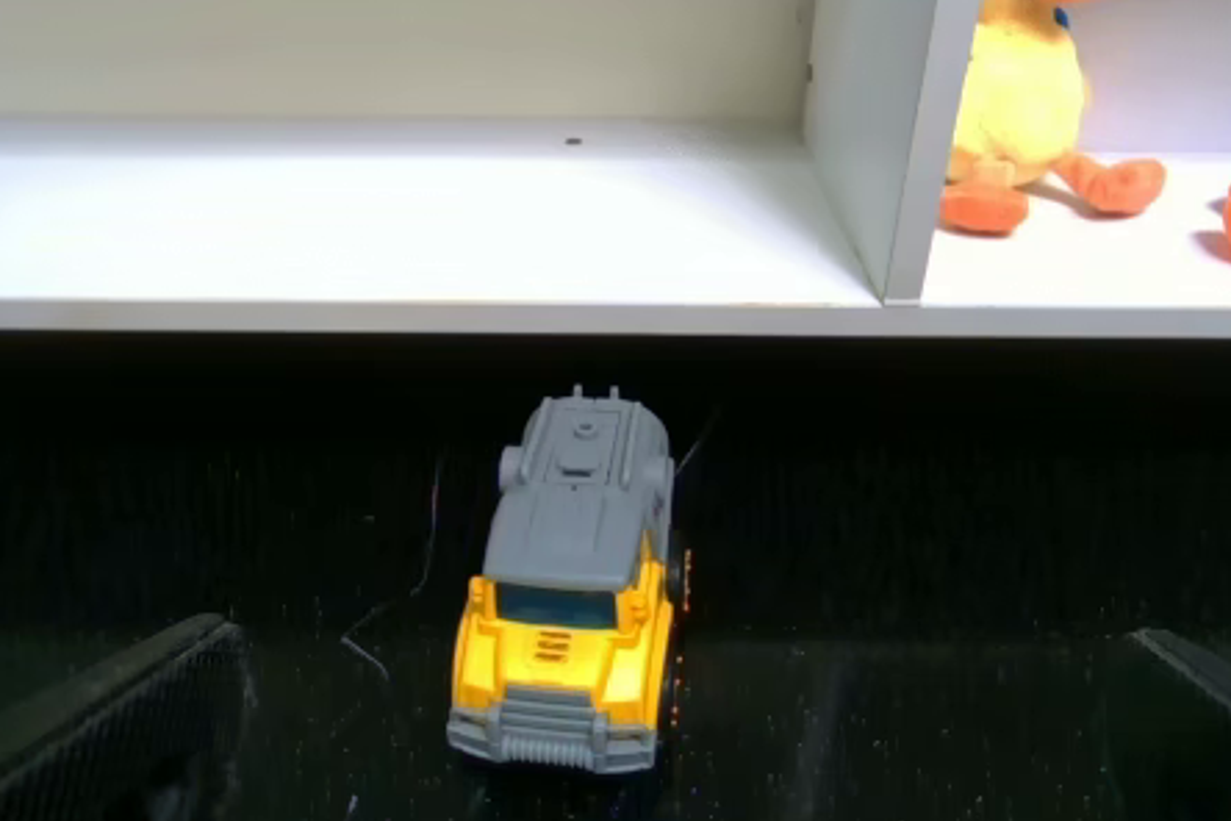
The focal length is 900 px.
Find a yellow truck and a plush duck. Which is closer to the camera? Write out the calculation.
Yellow truck: at (564, 694), depth ≈ 23.4 cm
Plush duck: at (1024, 92), depth ≈ 33.2 cm
Depths: 23.4 < 33.2
Closer: yellow truck
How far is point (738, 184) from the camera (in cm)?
38.5
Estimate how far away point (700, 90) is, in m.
0.448
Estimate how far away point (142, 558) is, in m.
0.330
